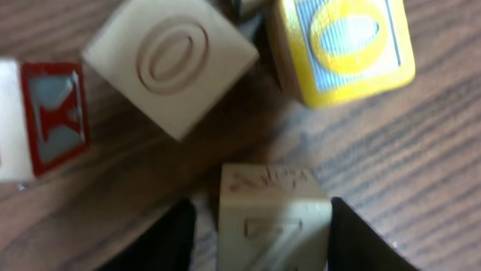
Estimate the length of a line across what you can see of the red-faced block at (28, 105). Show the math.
True span: about 2.8 cm
Opposite edges: (28, 63), (28, 179)
Apparent span = 179 - 63 = 116 px
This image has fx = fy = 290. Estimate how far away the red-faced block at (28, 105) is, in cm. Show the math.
Depth = focal length * true span / apparent span = 290 * 2.8 / 116 = 7.0 cm
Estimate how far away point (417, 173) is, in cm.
11.0
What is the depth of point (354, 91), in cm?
7.2
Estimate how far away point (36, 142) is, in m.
0.071
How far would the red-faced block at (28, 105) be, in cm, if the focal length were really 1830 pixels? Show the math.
Depth = focal length * true span / apparent span = 1830 * 2.8 / 116 = 44.2 cm
